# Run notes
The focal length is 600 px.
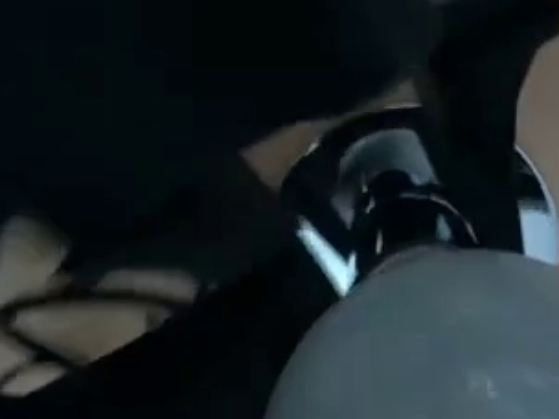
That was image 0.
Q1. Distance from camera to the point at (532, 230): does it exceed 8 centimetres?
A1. Yes.

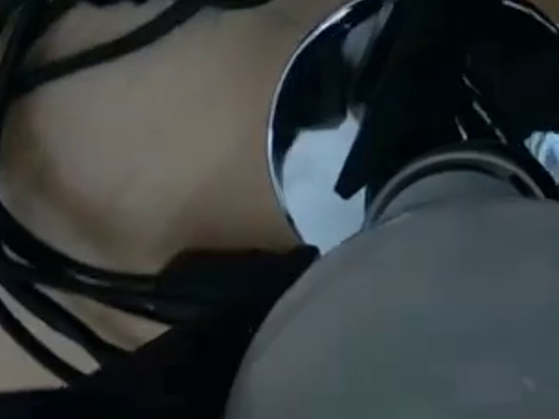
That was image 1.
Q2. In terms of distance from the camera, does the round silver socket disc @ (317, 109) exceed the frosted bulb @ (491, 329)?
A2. Yes.

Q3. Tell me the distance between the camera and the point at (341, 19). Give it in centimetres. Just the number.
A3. 16.3

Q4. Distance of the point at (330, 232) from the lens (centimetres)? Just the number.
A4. 18.4

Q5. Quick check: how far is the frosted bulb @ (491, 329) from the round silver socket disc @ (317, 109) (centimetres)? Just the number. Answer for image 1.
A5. 12.7

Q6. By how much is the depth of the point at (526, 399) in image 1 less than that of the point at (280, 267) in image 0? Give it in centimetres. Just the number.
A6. 5.0

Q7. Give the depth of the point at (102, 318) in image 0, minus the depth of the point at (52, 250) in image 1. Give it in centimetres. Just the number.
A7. 3.1

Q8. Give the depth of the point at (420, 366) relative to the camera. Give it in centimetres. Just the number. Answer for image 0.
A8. 7.2

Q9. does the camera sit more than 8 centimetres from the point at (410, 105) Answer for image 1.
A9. Yes.

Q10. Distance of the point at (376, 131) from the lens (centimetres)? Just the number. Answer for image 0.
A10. 18.4

